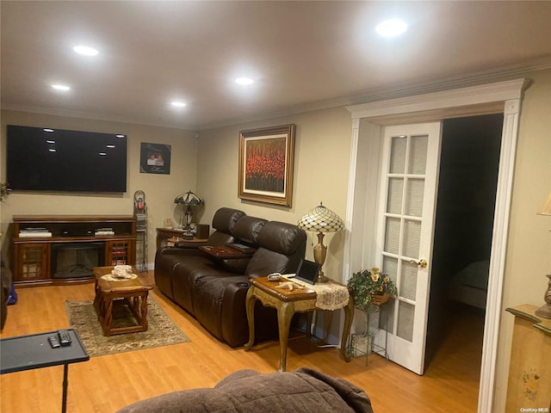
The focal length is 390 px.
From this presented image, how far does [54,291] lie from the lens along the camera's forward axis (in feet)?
16.0

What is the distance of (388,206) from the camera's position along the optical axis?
354cm

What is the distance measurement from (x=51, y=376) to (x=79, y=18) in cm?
246

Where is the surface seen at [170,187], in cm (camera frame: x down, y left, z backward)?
(-31, 166, -625)

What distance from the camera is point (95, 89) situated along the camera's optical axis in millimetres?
3834

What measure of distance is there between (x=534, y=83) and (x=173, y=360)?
3.25 metres

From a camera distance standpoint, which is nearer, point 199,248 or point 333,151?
point 333,151

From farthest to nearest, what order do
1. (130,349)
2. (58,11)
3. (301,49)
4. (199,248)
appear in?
(199,248), (130,349), (301,49), (58,11)

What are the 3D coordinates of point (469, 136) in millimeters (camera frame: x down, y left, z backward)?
(-711, -1967, -3998)

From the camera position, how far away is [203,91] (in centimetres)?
360

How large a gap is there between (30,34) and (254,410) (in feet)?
7.86

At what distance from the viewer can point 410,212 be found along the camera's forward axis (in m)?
3.35

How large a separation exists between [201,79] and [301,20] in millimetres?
1457

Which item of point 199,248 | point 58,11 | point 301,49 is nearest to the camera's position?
point 58,11

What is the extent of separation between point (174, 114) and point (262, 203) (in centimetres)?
171

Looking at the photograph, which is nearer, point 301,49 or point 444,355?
point 301,49

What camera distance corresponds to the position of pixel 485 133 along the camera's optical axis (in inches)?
169

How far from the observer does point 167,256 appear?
4.77 m

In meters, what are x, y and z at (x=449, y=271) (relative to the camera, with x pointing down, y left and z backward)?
(0.73, -1.94, -4.40)

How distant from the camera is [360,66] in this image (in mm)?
2584

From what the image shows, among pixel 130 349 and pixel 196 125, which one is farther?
pixel 196 125

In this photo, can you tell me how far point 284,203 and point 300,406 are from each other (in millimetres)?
3248

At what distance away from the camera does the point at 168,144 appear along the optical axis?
6.16 m
